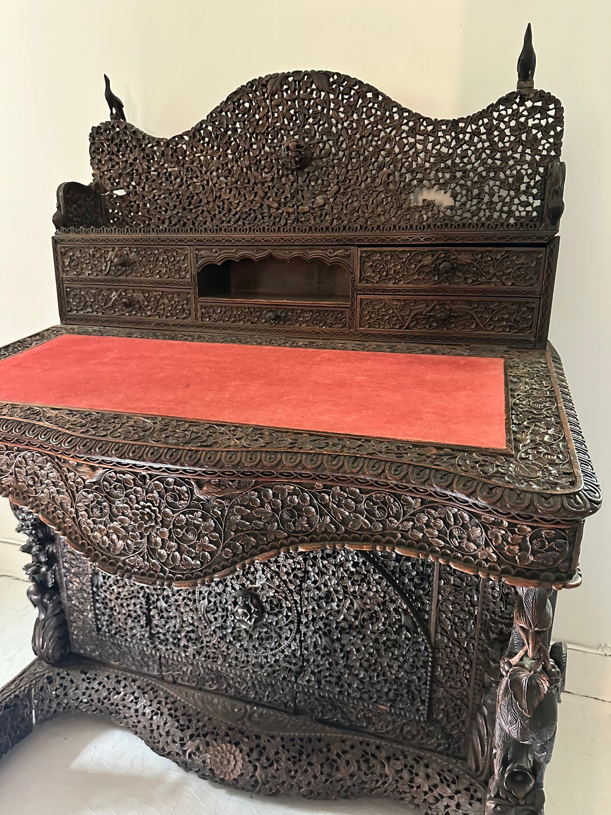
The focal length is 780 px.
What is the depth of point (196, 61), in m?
1.906
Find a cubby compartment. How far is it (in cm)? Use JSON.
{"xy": [275, 279], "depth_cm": 184.2}
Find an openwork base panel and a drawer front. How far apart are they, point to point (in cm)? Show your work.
Openwork base panel: at (310, 638), depth ≈ 166.1 cm
Drawer front: at (451, 267), depth ≈ 158.8 cm
Offset in the image plane ≈ 83.0 cm
Depth offset = 166.1 − 158.8 = 7.3 cm
Distance = √(offset in the image plane² + depth offset²) = √(83.0² + 7.3²) = 83.3 cm
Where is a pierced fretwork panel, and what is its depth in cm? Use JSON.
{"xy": [331, 162], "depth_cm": 166.9}
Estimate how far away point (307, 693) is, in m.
1.691
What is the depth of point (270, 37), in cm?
184.2
